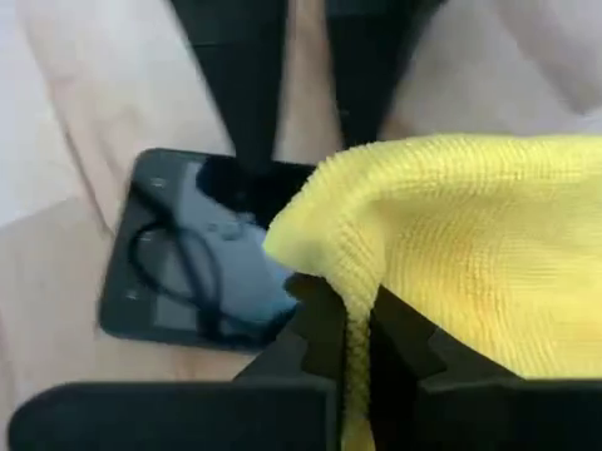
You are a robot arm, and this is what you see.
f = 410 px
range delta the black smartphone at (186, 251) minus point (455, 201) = 4.5 centimeters
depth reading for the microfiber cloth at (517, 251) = 12.3 centimeters
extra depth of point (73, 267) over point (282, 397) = 12.4 centimeters
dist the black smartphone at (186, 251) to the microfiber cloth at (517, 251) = 11.4 centimeters
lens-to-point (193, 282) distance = 15.1 centimeters
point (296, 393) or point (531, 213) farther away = point (531, 213)
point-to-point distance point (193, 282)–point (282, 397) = 12.3 centimeters
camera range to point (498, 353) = 11.6 centimeters
